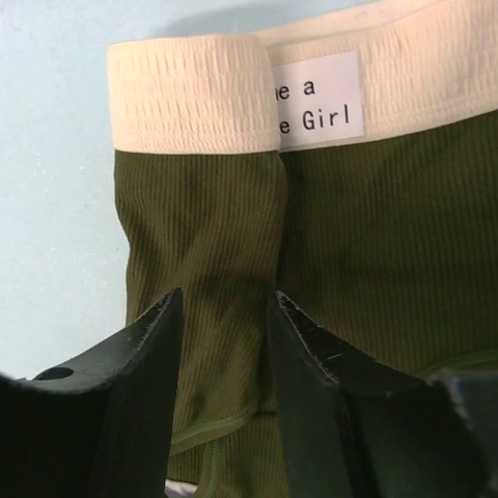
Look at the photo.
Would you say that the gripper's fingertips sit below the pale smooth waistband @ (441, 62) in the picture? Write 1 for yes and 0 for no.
1
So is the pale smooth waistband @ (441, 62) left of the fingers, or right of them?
right
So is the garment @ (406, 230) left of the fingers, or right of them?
right
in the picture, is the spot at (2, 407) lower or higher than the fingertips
lower
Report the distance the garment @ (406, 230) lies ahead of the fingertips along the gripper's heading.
11mm
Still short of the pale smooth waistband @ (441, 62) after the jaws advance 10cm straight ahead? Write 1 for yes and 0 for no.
0
